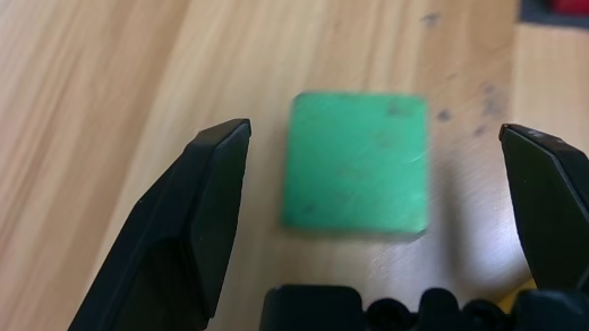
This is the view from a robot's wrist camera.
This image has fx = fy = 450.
1. Planning a pinch grasp: is the green block narrower than the 80 mm finger gap?
Yes
2. Tell me the distance between the camera and the green block. (in mm) Leave out the unit.
122
